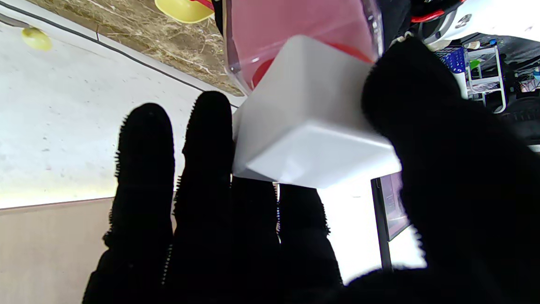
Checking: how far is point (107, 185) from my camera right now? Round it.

~44 centimetres.

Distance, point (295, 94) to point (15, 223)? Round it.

~44 centimetres.

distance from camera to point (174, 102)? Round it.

~64 centimetres.

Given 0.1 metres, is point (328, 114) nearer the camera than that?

Yes.

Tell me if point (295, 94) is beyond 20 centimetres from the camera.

No.

